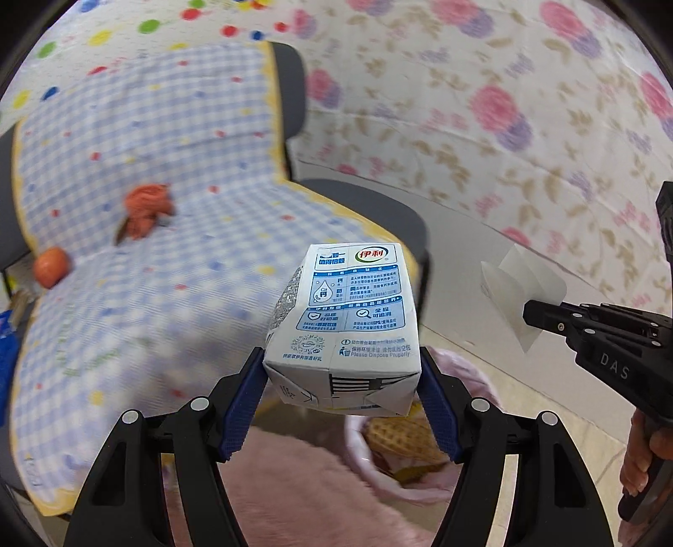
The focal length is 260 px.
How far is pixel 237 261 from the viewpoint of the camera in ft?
0.927

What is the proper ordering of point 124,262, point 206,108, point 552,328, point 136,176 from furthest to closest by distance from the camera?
1. point 206,108
2. point 136,176
3. point 124,262
4. point 552,328

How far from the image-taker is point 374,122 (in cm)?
58.3

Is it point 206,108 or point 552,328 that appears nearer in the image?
point 552,328

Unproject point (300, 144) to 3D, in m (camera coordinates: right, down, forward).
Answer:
(-0.129, -0.482, 0.781)

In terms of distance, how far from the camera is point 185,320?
208 millimetres

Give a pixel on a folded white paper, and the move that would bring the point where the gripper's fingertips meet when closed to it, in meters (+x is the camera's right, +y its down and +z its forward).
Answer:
(520,290), offset (0.131, -0.032, 0.023)

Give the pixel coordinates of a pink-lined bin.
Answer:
[381, 467]

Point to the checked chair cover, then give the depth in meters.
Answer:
(168, 177), 0.377 meters

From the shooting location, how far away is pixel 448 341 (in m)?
0.791

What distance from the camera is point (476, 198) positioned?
0.522 meters

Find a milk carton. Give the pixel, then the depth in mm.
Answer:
(347,314), 126 mm

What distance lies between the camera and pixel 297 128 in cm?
49.1

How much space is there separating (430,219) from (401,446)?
0.536 metres

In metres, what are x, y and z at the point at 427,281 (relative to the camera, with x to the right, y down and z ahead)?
(0.150, -0.008, 0.415)

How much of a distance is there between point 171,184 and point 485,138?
0.649 metres

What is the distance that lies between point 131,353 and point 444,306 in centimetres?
76.4

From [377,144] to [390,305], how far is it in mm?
630

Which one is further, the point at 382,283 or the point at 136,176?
the point at 136,176

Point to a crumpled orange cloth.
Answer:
(145, 205)

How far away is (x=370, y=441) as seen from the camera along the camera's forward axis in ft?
1.320

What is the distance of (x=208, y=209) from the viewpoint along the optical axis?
41.6cm
